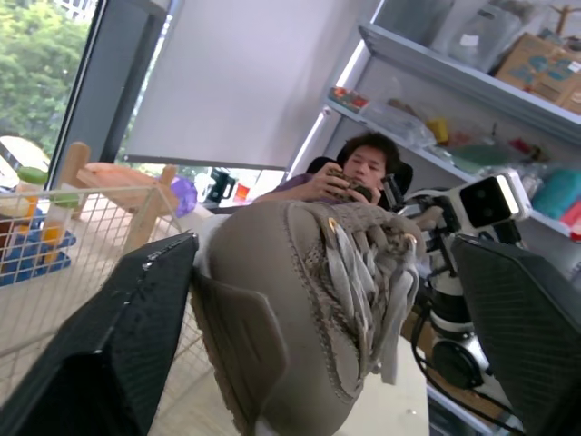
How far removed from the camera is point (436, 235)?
314 mm

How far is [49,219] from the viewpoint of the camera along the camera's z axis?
425 millimetres

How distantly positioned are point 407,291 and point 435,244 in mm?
165

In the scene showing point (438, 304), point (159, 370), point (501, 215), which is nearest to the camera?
point (159, 370)

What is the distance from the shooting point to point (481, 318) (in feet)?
0.29

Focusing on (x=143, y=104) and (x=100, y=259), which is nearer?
(x=100, y=259)

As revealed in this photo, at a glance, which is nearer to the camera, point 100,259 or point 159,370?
point 159,370

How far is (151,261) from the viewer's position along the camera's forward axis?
0.240 ft

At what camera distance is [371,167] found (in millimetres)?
1028

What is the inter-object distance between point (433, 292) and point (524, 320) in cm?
37.4

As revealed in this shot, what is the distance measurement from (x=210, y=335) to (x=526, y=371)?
0.07 m

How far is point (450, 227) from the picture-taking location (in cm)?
31.5

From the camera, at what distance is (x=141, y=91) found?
935 mm

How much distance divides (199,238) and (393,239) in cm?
12.2

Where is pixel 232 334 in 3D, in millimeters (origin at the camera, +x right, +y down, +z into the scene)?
(-15, 28, 88)

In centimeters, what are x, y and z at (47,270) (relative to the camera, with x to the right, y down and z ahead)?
(-31.0, 6.1, 45.0)

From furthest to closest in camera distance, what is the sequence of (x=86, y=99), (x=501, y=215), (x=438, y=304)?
(x=86, y=99) > (x=438, y=304) > (x=501, y=215)

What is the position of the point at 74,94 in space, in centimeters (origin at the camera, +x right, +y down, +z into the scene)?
(-54.3, -31.8, 88.2)

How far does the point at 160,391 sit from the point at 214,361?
0.79 inches

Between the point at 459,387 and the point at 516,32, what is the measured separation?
4.403 feet

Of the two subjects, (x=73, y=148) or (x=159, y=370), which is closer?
(x=159, y=370)

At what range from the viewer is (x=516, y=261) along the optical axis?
7.2 centimetres

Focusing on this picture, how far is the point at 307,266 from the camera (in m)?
0.10
